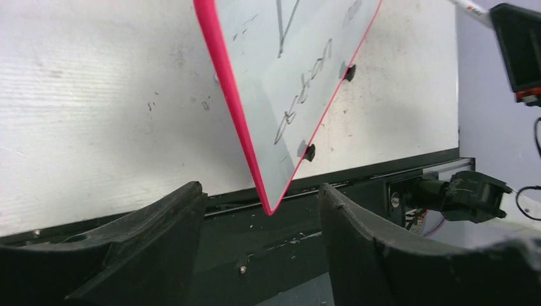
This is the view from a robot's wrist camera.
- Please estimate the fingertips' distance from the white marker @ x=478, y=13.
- 11.8 inches in a straight line.
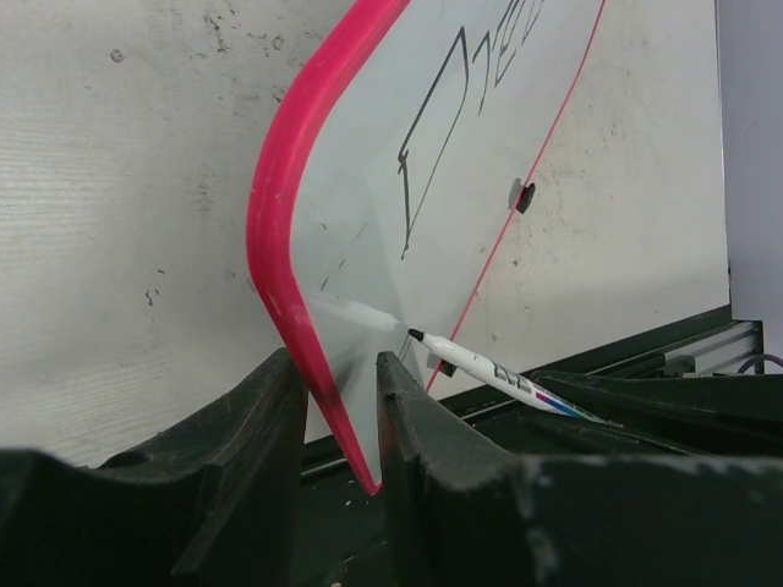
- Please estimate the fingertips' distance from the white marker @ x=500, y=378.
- 4.2 inches in a straight line.
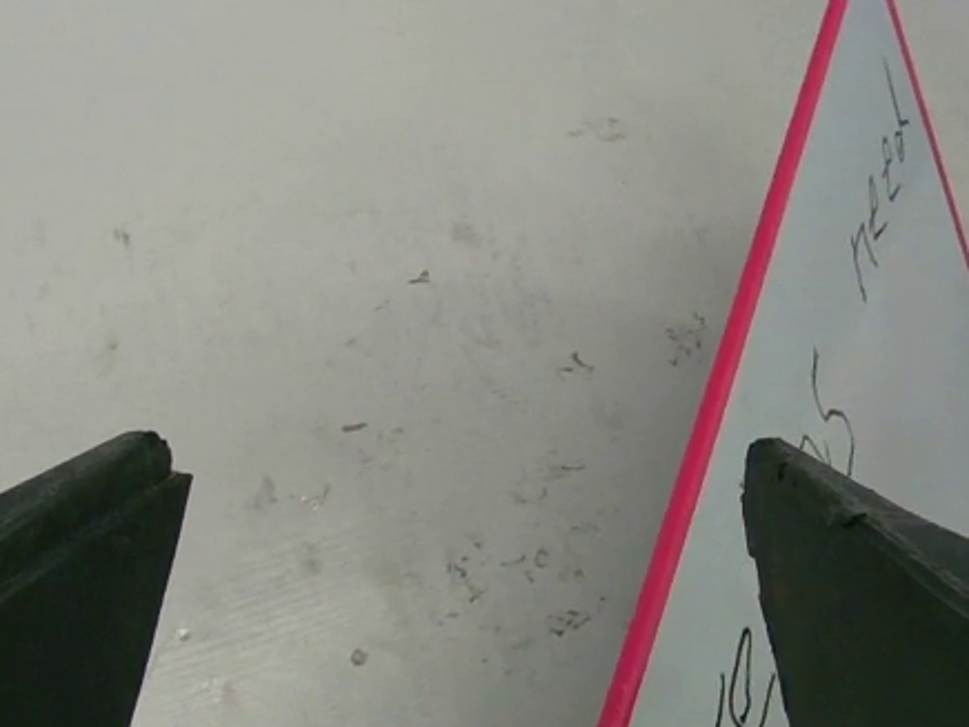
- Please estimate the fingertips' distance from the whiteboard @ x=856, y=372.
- 9.8 inches in a straight line.
